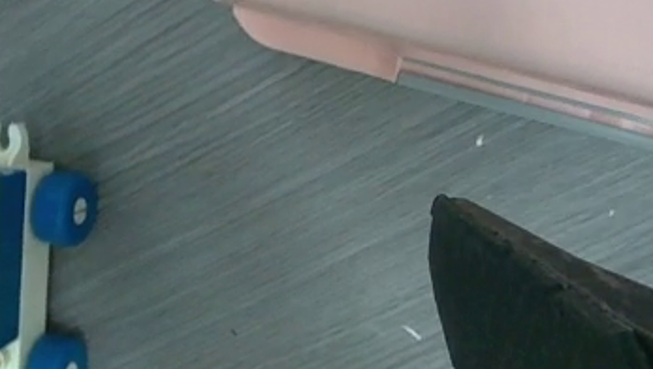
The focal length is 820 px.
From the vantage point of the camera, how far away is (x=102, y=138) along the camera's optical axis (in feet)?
0.992

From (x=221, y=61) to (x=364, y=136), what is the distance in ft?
0.189

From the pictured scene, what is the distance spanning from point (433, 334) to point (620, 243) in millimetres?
66

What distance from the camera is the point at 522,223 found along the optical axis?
0.917ft

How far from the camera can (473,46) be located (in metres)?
0.191

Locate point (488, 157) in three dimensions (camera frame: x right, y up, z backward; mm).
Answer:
(52, 10, -278)

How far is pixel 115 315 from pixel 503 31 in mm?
193

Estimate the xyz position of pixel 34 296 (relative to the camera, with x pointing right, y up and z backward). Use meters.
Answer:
(-0.110, -0.042, -0.297)

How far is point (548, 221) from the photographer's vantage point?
0.278m

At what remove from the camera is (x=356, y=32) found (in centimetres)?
19.8

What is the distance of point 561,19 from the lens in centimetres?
18.8

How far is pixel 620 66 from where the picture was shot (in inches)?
7.43

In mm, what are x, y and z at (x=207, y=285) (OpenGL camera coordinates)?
(-45, -37, -303)

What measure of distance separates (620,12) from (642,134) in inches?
3.44

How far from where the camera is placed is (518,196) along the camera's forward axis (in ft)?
0.914

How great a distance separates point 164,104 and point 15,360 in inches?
4.30

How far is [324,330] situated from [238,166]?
0.066 metres

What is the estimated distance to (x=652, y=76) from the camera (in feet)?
0.619
